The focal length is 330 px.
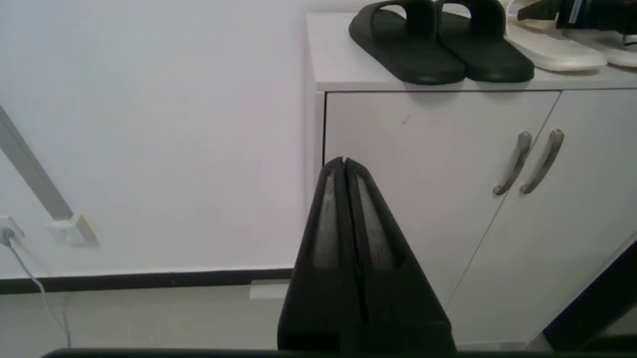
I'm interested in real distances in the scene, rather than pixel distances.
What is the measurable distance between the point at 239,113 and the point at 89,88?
0.936 feet

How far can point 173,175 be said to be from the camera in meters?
0.763

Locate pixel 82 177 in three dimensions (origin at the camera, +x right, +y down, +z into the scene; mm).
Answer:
(-537, -15, 748)

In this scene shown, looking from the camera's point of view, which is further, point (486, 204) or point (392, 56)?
point (486, 204)

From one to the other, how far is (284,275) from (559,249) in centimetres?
73.3

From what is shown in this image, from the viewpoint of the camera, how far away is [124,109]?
65.5 centimetres

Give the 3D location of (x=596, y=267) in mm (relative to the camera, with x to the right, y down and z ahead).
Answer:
(548, 162, 619)

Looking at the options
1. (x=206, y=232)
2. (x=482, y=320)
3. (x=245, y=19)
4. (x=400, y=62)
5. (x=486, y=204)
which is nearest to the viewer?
(x=400, y=62)

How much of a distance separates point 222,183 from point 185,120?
17.6 centimetres

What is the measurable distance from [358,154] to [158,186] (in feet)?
1.909

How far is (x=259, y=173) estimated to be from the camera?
0.776 meters

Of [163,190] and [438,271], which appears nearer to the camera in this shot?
[438,271]

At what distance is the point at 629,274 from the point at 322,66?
0.786m

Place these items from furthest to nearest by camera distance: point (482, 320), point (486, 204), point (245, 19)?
1. point (482, 320)
2. point (245, 19)
3. point (486, 204)

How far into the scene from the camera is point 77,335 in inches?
36.15

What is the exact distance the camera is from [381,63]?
362mm

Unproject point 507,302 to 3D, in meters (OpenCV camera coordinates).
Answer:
(0.415, 0.257, 0.690)

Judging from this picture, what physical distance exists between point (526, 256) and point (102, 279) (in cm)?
110.9

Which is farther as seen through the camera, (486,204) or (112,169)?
(112,169)

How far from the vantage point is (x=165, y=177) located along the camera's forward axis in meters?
0.765

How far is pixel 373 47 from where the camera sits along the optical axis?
0.376 m

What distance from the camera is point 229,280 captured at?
1.028 meters

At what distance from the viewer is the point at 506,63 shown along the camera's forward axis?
0.341m
